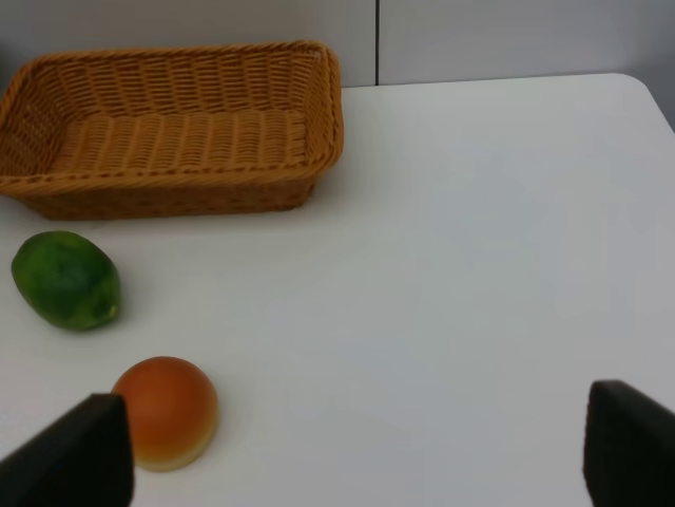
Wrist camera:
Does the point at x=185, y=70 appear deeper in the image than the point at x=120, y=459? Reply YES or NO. YES
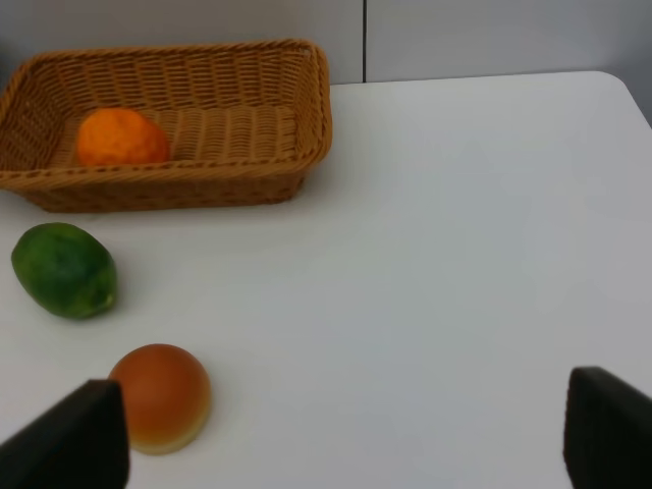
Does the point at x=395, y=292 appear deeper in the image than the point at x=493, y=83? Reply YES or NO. NO
